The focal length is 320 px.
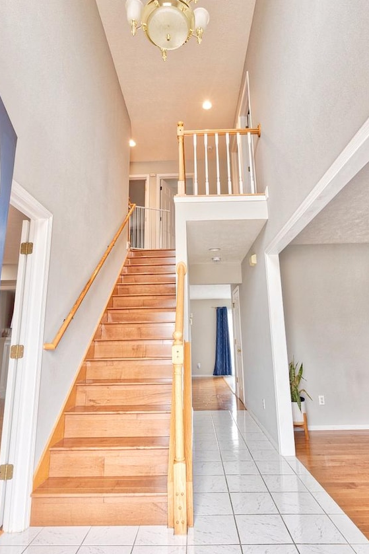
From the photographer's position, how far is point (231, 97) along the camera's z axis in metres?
5.46

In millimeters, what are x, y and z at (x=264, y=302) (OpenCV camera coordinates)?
(939, 301, 3757)

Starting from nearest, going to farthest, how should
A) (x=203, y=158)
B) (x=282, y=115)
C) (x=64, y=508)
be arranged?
1. (x=64, y=508)
2. (x=282, y=115)
3. (x=203, y=158)

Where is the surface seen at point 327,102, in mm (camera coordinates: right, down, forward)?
(841, -1027, 1866)

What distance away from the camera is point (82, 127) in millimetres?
3164

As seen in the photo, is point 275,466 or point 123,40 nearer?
point 275,466

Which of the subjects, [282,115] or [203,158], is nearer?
[282,115]

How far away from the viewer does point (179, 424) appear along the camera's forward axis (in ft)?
6.39

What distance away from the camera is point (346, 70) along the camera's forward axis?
63.9 inches

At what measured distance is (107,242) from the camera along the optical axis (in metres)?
4.11

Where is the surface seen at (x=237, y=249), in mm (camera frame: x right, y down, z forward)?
(785, -409, 4688)

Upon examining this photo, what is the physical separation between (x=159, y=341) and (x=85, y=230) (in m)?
1.36

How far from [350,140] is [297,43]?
1.32 m

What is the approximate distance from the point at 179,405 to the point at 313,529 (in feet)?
3.50

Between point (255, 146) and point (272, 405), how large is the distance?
10.2 ft

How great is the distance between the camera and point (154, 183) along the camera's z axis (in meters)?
7.27

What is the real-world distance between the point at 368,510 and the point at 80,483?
1.95 meters

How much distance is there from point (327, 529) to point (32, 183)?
2844mm

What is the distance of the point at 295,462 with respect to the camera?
116 inches

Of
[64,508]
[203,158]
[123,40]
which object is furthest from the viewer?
[203,158]

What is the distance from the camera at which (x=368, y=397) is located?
410 centimetres

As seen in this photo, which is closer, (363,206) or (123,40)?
(363,206)

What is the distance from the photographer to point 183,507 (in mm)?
1874
